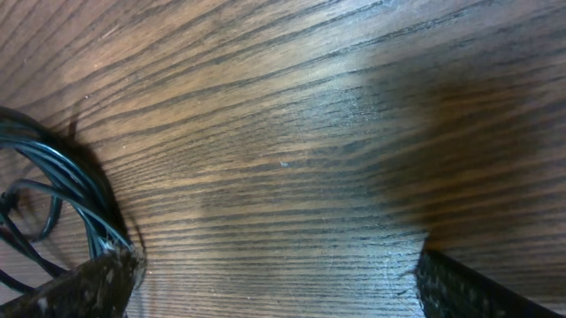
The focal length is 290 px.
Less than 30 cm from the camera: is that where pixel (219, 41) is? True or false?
true
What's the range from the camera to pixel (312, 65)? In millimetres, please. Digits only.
94
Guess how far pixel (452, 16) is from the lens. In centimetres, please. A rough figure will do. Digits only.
8
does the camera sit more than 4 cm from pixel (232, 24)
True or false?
true
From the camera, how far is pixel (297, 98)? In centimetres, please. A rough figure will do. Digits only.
10
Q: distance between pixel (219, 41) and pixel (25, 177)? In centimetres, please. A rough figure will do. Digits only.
17
